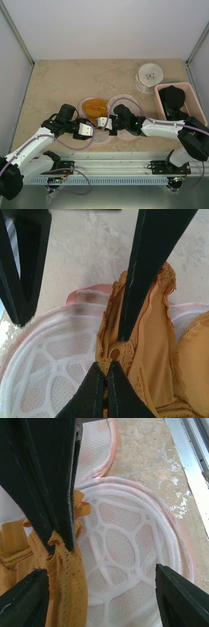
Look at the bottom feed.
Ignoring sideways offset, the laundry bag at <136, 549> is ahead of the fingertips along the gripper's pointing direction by 3.4 in.
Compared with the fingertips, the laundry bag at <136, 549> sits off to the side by 1.5 in to the right.
